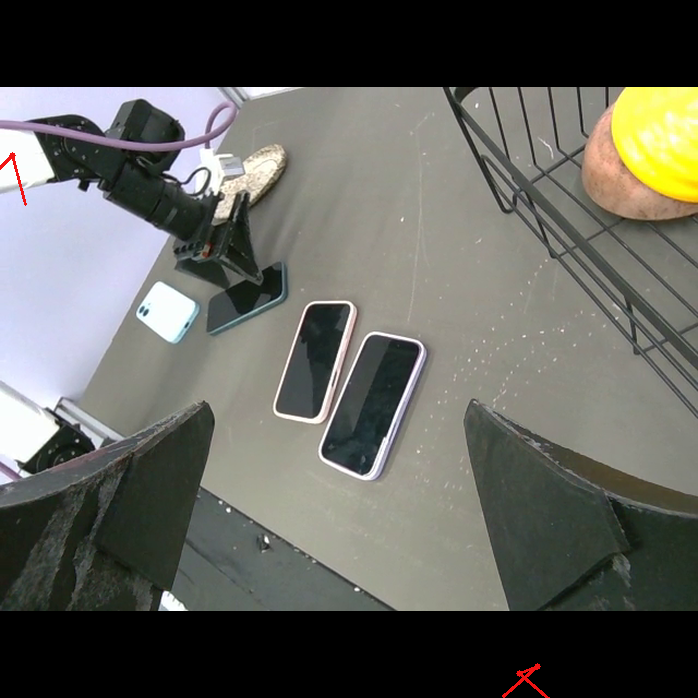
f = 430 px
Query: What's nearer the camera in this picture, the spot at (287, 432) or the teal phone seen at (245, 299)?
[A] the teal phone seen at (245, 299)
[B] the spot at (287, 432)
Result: B
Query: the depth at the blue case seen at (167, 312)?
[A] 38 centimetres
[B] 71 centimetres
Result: B
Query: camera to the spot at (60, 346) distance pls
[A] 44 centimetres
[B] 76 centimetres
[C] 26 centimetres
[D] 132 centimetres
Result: B
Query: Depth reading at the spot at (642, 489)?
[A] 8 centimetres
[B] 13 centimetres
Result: A
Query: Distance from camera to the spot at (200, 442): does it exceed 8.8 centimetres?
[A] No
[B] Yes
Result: B
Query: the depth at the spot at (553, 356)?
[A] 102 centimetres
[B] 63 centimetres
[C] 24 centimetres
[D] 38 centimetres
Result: D
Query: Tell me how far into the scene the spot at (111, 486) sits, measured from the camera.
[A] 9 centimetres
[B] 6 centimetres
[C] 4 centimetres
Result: A
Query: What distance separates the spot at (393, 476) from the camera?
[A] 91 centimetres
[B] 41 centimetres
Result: B
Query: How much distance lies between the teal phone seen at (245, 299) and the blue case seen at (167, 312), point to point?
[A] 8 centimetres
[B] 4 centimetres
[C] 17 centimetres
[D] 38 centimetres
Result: C
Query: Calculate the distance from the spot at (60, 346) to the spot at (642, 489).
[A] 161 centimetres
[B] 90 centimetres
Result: B
